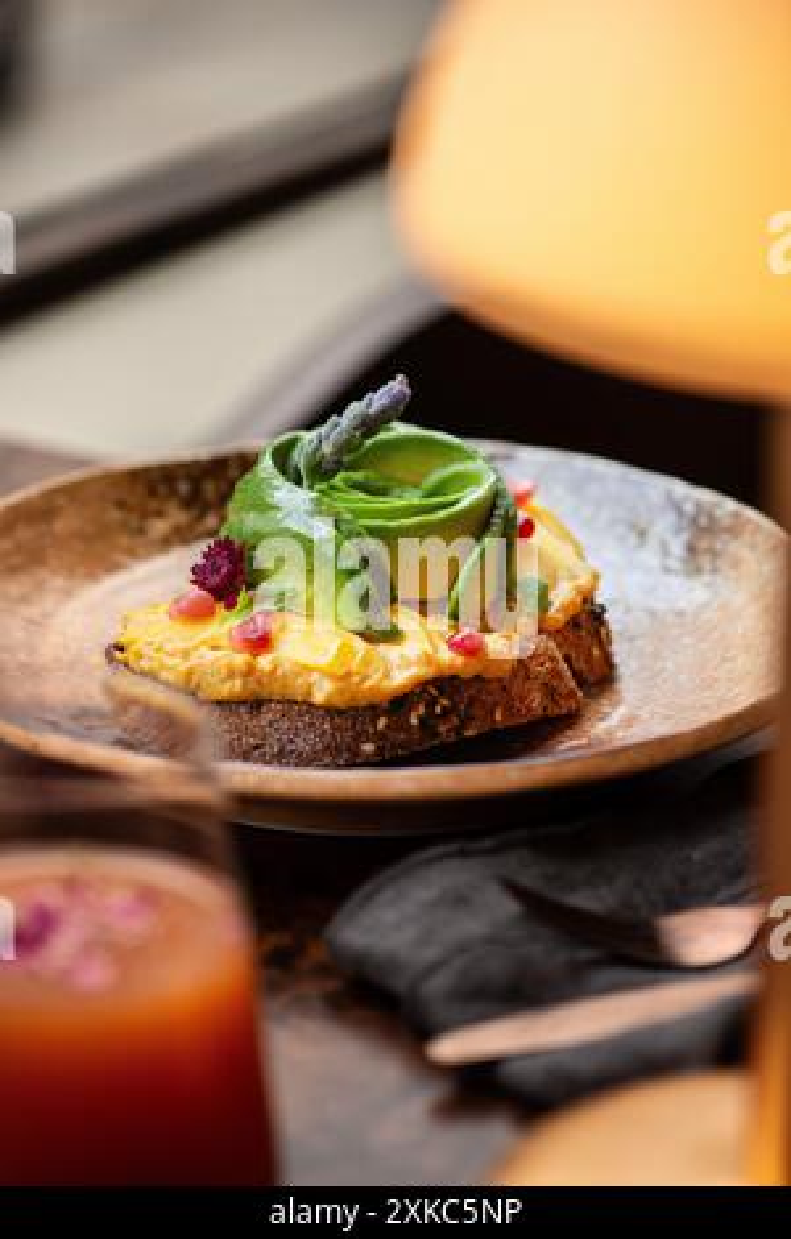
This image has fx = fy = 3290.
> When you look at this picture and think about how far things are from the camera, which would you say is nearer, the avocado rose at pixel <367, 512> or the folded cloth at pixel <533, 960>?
The folded cloth
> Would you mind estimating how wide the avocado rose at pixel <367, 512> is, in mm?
About 78 mm
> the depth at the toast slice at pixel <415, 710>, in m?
About 0.879 m
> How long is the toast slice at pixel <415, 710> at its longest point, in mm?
About 130 mm
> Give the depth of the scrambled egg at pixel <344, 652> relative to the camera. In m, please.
About 0.866 m
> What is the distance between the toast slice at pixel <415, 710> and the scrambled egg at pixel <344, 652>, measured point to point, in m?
About 0.028 m
